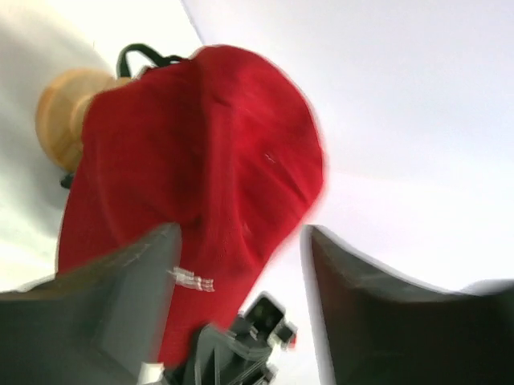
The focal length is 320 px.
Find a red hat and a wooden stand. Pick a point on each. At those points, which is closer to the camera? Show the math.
Red hat: at (234, 182), depth ≈ 18.2 cm
Wooden stand: at (65, 100), depth ≈ 41.3 cm
Depths: 18.2 < 41.3
Closer to the camera: red hat
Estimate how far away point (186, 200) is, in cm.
18.1
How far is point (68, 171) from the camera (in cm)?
44.7
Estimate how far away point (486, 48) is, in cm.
45.7
